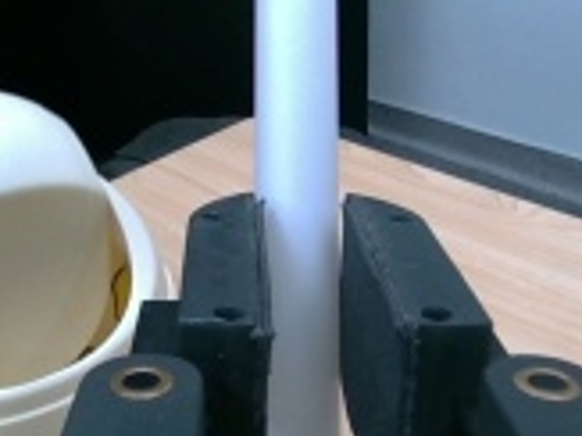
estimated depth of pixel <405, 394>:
2.9in
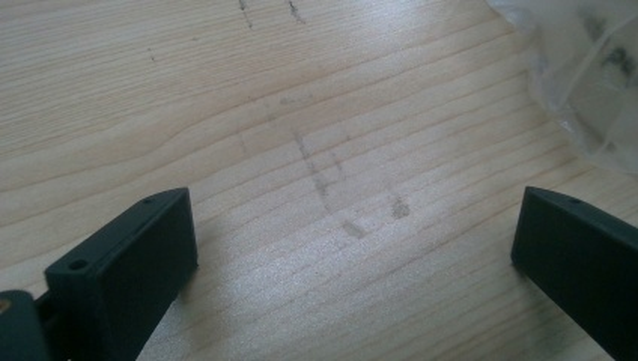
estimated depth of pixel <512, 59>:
6.0in
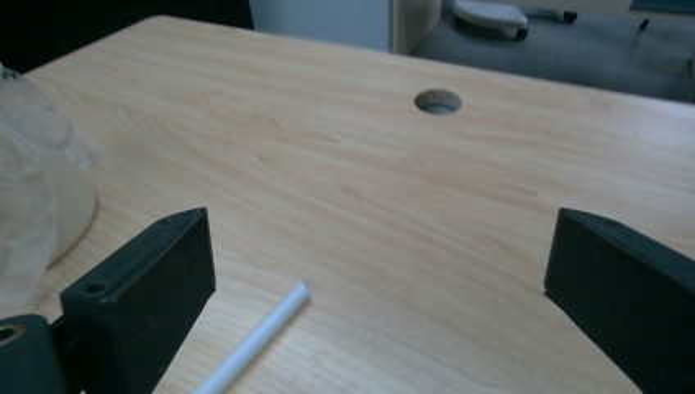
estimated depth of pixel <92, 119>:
16.0in
